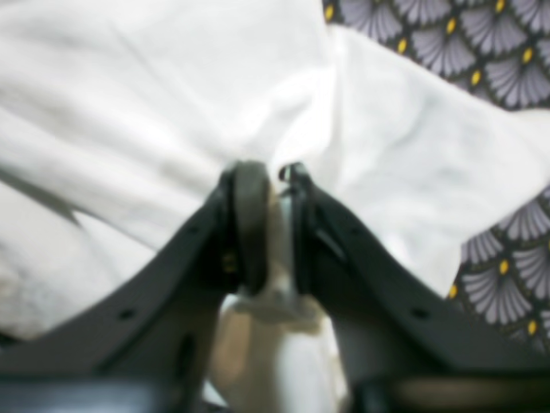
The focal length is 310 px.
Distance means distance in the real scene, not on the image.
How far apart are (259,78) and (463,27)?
105mm

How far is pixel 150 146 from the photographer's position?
128 mm

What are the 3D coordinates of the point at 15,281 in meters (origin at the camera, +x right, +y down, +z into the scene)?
(-0.099, 0.029, 0.119)

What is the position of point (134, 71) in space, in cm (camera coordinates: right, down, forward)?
(-5.8, -5.6, 13.1)

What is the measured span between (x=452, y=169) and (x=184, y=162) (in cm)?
11.3

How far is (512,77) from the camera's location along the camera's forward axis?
0.494ft

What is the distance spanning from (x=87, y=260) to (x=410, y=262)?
0.13 meters

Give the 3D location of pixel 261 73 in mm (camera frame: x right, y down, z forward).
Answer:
(-6, -57, 136)

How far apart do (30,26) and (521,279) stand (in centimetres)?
23.9

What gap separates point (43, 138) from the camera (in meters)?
0.12

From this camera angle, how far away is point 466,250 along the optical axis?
14.3 centimetres

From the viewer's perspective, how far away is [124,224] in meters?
0.12

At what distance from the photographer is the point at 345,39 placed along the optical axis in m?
0.14

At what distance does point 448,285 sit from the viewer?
0.425 ft

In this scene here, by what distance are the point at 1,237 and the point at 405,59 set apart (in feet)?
0.60

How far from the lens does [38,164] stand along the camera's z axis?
122 mm

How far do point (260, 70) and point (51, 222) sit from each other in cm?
10.6

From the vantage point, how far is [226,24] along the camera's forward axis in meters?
0.14
